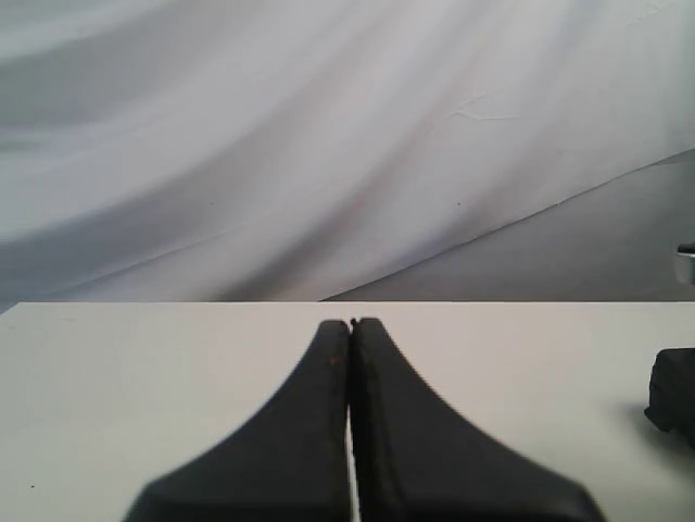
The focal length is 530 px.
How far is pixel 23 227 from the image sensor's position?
81.4 cm

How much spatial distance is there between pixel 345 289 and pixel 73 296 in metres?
0.442

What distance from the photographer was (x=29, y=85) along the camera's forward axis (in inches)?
29.80

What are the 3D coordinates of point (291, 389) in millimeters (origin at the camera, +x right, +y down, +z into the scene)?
(-9, 24, 85)

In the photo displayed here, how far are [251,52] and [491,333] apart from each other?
0.508 meters

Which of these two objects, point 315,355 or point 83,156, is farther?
point 83,156

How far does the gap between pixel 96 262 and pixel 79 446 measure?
45.1 centimetres

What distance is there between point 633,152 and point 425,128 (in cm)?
36.0

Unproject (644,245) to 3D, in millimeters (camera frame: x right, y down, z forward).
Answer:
(534, 15, 964)

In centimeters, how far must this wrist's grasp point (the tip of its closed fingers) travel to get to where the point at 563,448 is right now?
38.8

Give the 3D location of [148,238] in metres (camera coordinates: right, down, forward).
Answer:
(-0.311, 0.003, 0.845)

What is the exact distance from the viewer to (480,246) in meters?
0.935

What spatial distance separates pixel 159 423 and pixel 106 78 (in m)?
0.513

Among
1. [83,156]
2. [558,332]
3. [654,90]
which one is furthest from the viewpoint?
[654,90]

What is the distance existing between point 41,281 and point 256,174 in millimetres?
378

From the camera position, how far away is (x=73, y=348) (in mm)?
610

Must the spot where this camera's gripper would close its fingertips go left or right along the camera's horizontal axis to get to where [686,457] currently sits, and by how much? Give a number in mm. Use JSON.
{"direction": "right", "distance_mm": 267}

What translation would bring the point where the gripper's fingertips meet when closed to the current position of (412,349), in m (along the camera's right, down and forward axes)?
(0.072, 0.092, 0.471)

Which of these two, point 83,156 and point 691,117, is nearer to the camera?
point 83,156

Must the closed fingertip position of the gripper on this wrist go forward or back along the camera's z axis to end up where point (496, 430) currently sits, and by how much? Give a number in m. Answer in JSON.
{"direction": "forward", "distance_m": 0.339}

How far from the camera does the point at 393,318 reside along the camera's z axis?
668 millimetres

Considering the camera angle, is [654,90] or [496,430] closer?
[496,430]

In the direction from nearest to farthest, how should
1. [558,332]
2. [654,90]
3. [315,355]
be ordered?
[315,355]
[558,332]
[654,90]

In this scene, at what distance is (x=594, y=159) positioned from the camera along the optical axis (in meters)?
0.897

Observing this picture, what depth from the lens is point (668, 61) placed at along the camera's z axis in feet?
2.793

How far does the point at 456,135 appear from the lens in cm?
85.4

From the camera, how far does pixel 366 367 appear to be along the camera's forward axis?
94mm
